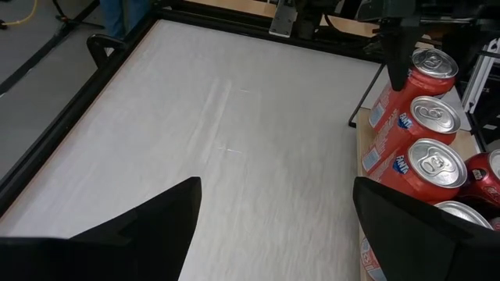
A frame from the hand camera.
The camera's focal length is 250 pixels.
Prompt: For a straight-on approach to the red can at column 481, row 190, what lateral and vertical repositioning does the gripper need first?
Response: Translate 21.2 cm right and 7.0 cm down.

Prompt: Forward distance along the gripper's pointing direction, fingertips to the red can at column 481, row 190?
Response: 11.7 cm from the fingertips.

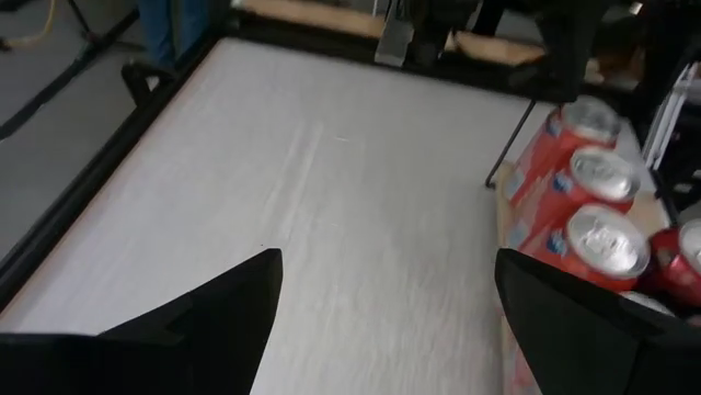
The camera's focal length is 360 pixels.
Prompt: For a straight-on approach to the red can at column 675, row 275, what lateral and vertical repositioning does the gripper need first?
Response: Translate 21.2 cm right and 7.6 cm down.

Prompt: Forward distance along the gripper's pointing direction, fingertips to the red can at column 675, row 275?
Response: 11.5 cm from the fingertips.

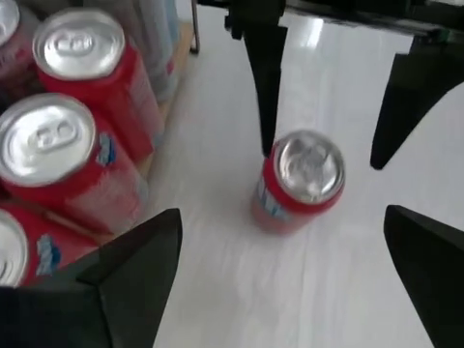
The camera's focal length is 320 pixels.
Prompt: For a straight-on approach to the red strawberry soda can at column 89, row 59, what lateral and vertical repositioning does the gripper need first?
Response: Translate 10.8 cm left and 5.4 cm up.

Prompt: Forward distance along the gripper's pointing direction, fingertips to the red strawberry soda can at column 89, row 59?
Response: 10.4 cm from the fingertips.

